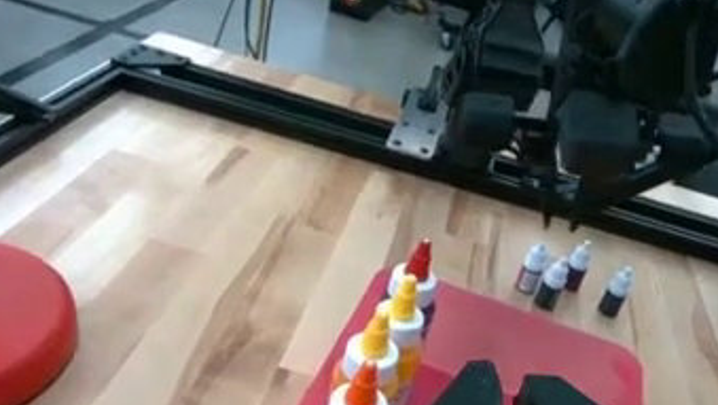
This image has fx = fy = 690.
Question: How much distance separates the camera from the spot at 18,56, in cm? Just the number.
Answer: 288.7

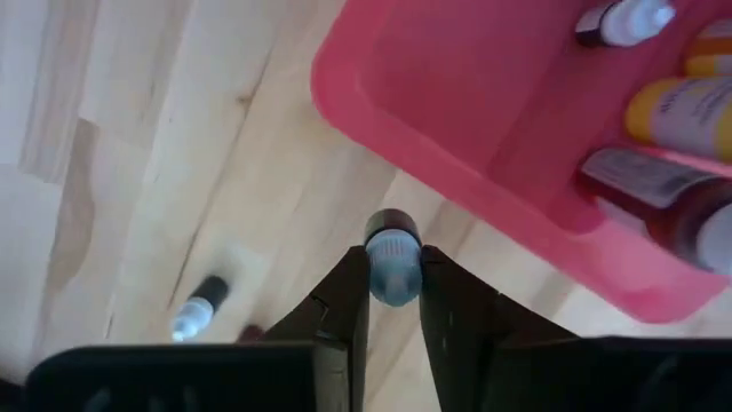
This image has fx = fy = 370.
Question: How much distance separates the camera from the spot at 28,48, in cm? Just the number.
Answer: 20.0

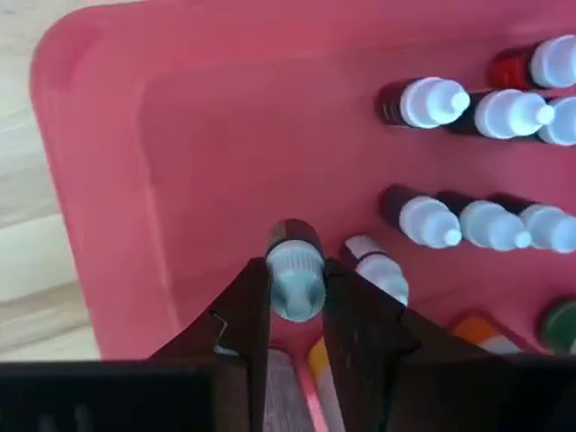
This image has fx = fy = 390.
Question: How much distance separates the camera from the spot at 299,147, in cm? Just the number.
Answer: 17.0

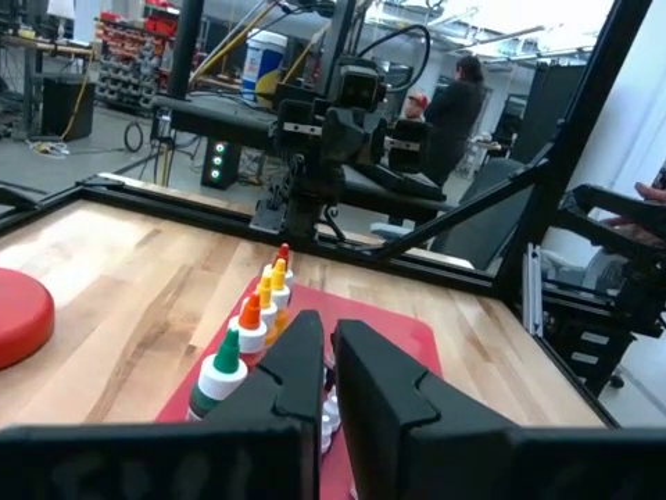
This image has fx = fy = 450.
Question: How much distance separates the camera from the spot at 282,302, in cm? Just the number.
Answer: 36.4

